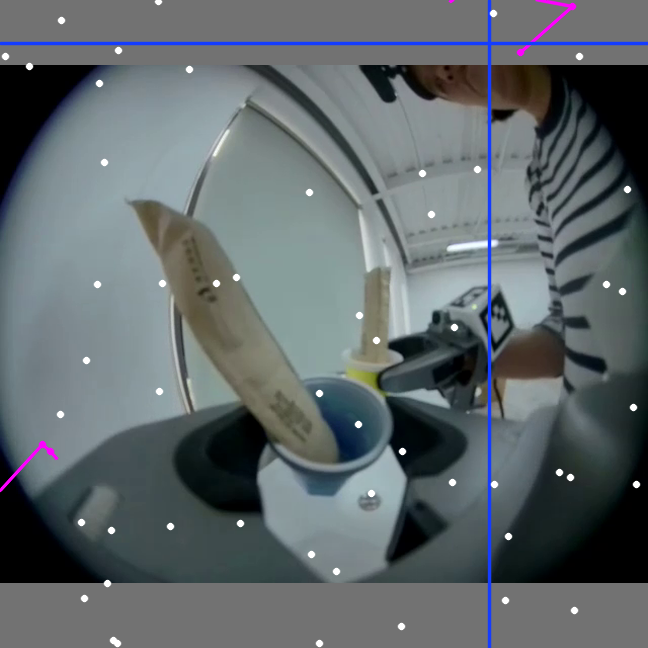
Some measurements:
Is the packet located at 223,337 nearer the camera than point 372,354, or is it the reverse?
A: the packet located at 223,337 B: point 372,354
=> A
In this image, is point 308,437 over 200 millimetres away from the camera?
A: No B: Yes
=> A
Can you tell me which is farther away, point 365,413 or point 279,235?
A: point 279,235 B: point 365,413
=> A
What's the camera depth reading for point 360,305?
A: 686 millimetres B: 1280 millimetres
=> B
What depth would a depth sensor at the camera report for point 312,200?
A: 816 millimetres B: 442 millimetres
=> A
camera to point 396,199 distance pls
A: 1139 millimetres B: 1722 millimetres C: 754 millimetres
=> B
